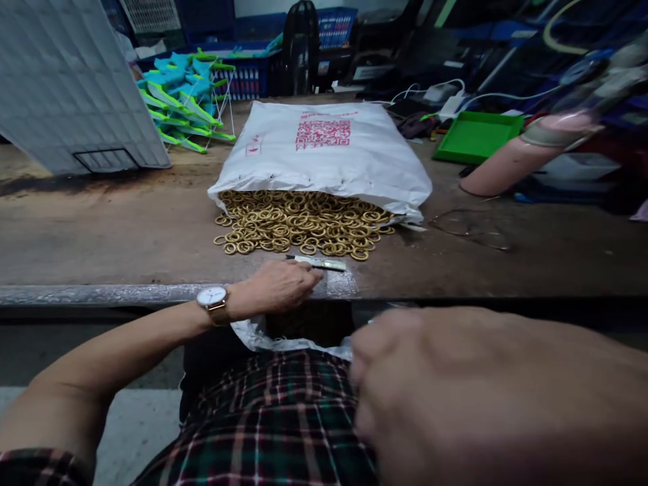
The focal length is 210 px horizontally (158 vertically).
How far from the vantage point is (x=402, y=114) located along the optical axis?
0.867m

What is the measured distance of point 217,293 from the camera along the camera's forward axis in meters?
0.201

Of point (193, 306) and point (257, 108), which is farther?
point (257, 108)

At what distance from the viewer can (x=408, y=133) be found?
769 millimetres

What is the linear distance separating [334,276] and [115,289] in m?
0.397

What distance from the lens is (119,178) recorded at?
45.2 centimetres

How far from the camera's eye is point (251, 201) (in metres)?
0.449

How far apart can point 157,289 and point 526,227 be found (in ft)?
2.426

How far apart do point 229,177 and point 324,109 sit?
69.5 cm

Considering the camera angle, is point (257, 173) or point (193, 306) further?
point (257, 173)

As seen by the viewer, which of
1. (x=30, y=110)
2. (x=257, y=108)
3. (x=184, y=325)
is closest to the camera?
(x=184, y=325)

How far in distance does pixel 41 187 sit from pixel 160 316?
0.759 m

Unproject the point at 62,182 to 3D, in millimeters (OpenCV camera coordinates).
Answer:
(-758, -245, 402)

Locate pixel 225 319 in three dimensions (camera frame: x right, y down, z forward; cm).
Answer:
(-9.7, 10.4, 19.4)

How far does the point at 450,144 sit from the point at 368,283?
588 millimetres

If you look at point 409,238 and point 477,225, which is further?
point 477,225

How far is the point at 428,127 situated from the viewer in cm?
77.7

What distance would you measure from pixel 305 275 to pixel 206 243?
0.249 meters

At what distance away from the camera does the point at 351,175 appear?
1.434 ft

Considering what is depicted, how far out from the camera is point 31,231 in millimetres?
289

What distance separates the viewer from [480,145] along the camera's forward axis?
75.7 centimetres

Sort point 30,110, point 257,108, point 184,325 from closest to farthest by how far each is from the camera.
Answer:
point 184,325, point 30,110, point 257,108

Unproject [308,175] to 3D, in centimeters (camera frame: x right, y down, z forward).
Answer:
(-3.1, -16.9, 41.0)
